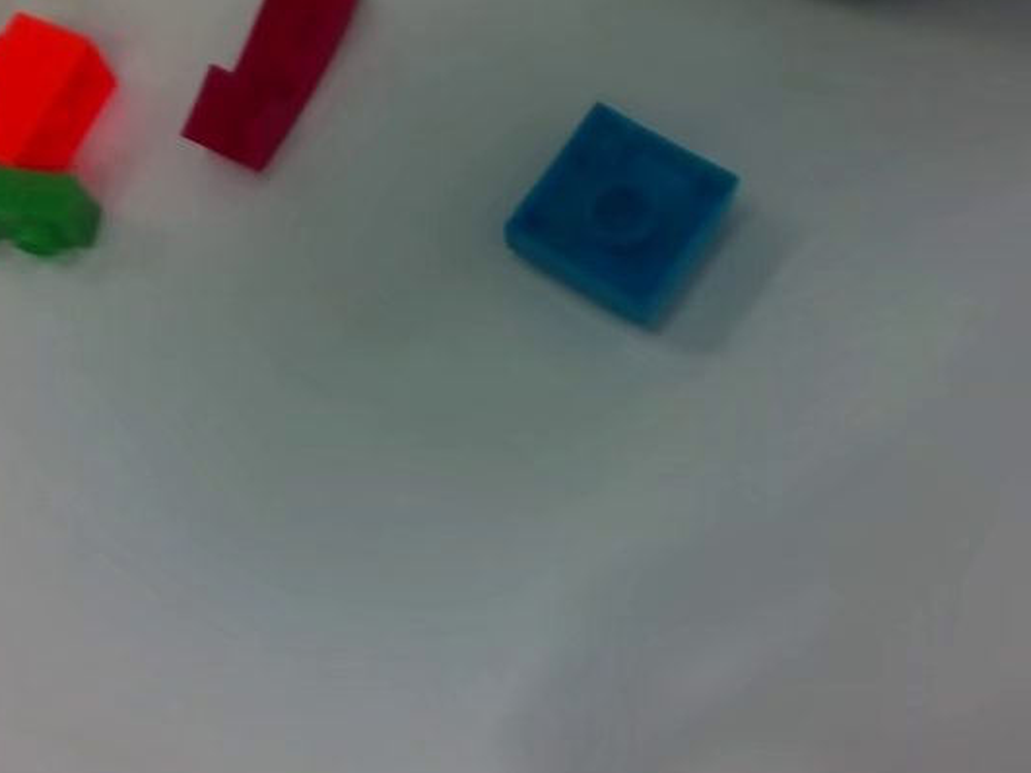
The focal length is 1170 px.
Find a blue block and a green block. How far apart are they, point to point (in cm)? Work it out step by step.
Blue block: pixel (624, 216), depth ≈ 22.0 cm
Green block: pixel (45, 212), depth ≈ 23.4 cm
Offset across the image ≈ 11.2 cm
Depth offset = 23.4 − 22.0 = 1.4 cm
Total distance = √(offset across the image² + depth offset²) = √(11.2² + 1.4²) = 11.3 cm
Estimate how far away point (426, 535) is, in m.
0.218
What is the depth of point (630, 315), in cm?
22.2
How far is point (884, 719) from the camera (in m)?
0.199
